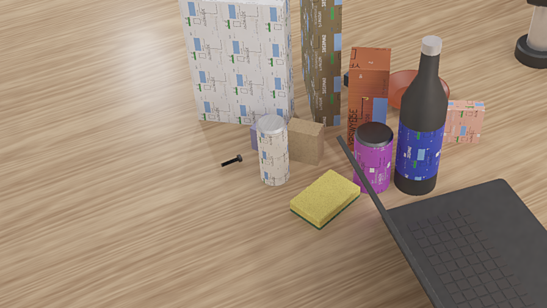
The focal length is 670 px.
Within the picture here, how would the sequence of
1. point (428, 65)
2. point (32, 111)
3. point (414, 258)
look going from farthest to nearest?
point (32, 111), point (428, 65), point (414, 258)

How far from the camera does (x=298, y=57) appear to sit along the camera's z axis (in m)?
1.521

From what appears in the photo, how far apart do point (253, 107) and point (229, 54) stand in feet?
0.422

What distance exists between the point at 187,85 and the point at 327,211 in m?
0.497

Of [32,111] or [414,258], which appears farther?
[32,111]

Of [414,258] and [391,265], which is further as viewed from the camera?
[391,265]

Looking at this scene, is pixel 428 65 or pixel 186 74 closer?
pixel 428 65

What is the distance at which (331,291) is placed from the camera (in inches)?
41.23

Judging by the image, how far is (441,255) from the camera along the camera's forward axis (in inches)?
42.18

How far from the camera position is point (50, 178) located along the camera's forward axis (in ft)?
4.179

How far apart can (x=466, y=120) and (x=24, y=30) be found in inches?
43.57

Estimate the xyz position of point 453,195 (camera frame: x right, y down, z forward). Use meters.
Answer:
(0.315, 0.072, 1.167)

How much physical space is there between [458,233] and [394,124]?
30.3 cm

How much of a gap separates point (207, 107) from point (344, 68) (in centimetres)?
33.6

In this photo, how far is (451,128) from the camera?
4.133 feet

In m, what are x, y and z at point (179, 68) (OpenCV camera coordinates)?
(-0.213, -0.194, 1.515)

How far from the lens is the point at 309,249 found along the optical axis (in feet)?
3.649

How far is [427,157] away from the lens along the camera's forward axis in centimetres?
112.3

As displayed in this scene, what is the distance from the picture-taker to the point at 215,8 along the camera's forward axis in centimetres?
118.3

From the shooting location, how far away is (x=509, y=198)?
1.154m

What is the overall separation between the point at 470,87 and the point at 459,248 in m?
0.454

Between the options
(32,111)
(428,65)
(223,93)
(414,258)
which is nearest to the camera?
(414,258)

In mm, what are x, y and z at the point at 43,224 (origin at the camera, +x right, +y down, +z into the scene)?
(-410, 126, 1187)
